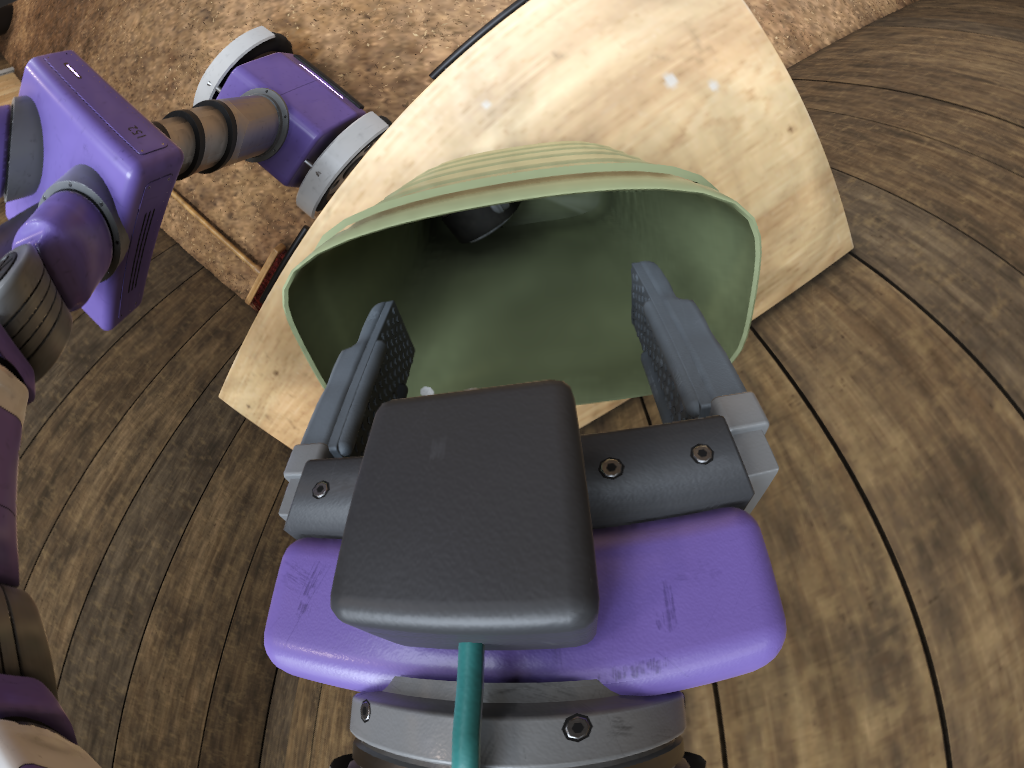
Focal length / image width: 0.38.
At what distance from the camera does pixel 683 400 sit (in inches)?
3.61

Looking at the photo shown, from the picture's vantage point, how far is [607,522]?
6.1 cm

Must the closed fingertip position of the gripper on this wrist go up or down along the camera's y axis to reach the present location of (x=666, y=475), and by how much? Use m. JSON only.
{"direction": "down", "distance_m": 0.047}

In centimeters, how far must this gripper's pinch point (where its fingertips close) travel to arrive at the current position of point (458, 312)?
11.0

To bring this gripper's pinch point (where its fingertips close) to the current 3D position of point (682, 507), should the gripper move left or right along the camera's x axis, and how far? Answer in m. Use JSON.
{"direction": "right", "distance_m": 0.028}

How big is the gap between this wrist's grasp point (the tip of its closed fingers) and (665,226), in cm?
13.2

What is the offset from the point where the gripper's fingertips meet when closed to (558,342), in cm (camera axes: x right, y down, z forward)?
(2.4, 0.8, 5.8)

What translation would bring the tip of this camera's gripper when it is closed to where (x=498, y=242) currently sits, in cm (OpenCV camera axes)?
(-1.4, -10.4, 19.9)

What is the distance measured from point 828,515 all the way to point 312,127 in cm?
113.0

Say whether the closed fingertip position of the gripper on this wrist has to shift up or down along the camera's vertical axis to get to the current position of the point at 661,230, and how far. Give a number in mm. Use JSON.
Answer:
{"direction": "up", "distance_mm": 69}

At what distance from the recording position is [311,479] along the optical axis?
0.078m

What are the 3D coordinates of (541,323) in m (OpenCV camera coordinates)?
(0.018, -0.036, 0.231)

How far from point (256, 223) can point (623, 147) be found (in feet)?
4.680

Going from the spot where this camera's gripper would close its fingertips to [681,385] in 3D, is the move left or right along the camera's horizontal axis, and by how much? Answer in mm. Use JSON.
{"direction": "right", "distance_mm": 42}

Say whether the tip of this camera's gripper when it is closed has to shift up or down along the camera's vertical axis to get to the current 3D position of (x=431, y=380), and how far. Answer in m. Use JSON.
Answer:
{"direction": "down", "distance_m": 0.029}

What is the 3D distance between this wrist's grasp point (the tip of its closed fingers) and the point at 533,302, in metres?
0.100

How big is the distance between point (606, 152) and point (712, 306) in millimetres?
117

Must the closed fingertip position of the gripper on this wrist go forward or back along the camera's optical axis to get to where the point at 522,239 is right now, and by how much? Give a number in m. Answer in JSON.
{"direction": "forward", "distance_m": 0.195}

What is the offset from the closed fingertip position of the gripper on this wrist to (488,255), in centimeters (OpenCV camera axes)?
(-2.2, -8.3, 17.6)

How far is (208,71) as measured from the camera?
539 millimetres
